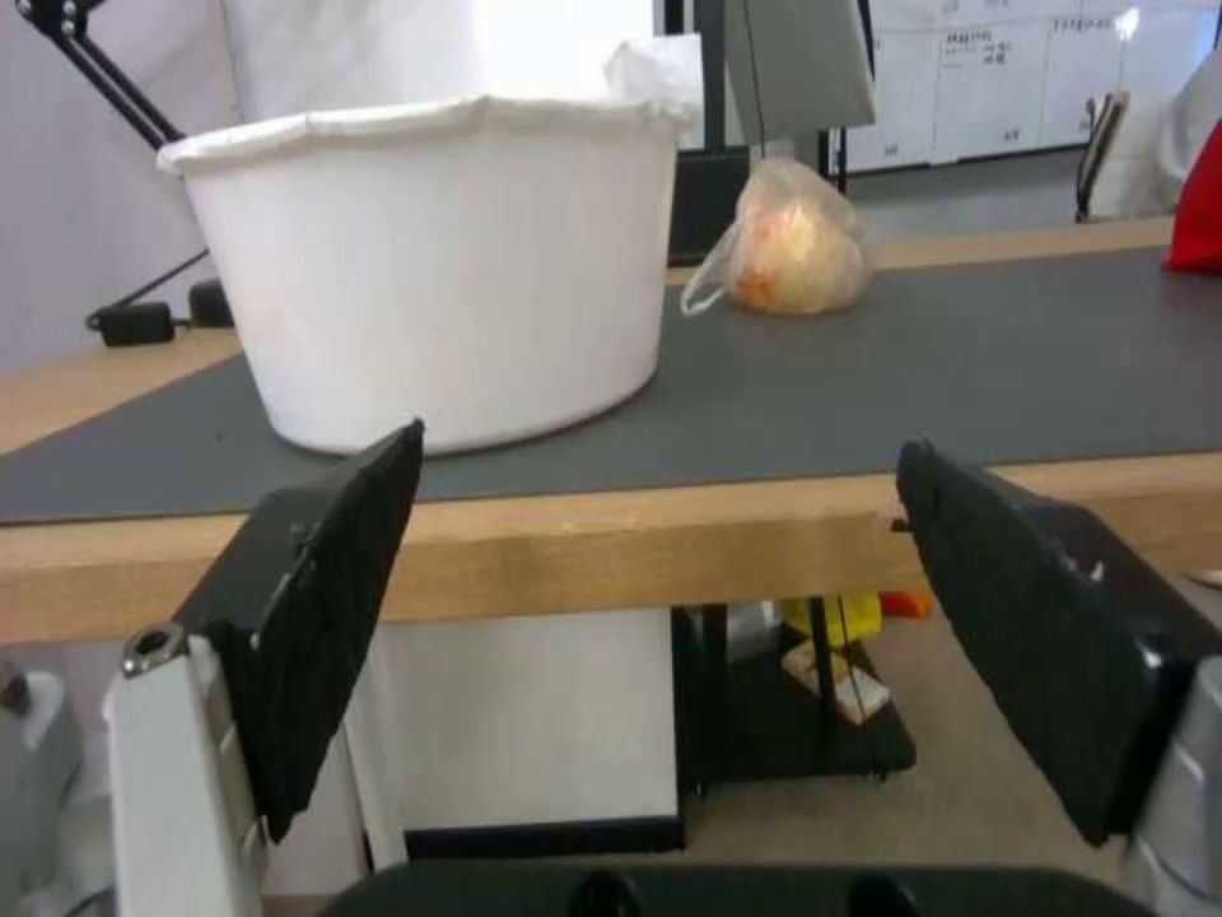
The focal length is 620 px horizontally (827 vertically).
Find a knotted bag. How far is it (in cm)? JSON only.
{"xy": [796, 246], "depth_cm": 39.7}
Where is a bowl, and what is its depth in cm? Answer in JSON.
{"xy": [433, 256], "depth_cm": 20.4}
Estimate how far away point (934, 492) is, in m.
0.113
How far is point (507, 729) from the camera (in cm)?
104.4
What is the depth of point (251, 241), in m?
0.214
